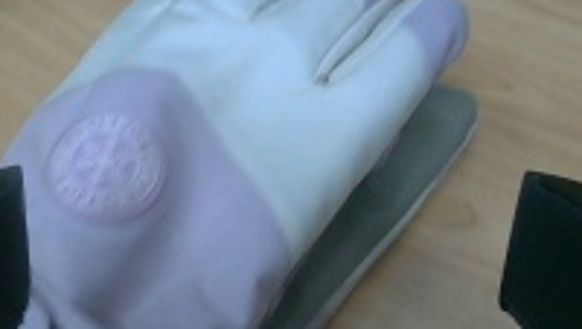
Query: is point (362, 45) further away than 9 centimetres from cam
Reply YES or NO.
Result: YES
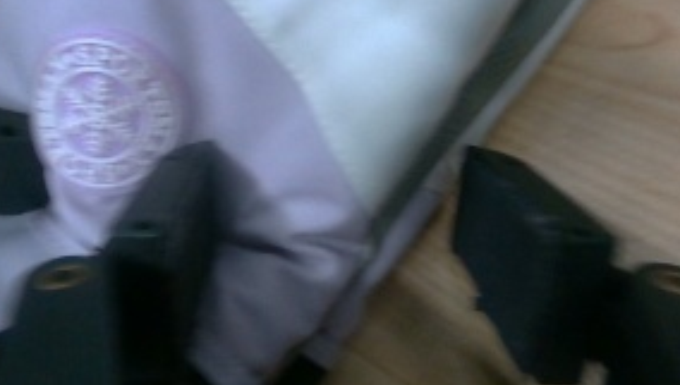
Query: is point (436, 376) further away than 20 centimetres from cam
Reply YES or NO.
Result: NO
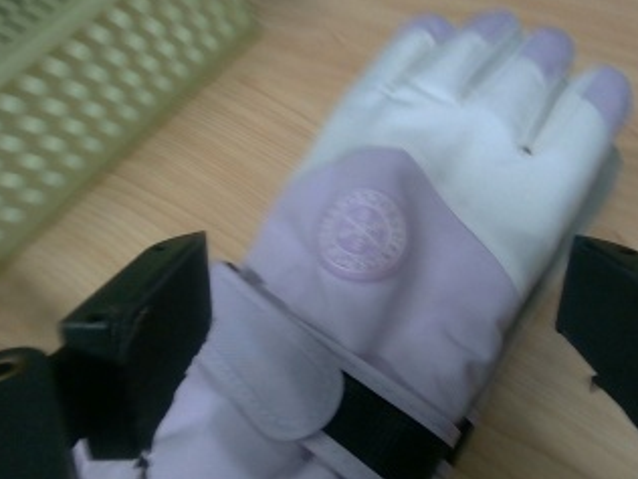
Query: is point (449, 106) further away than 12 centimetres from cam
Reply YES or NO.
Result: YES
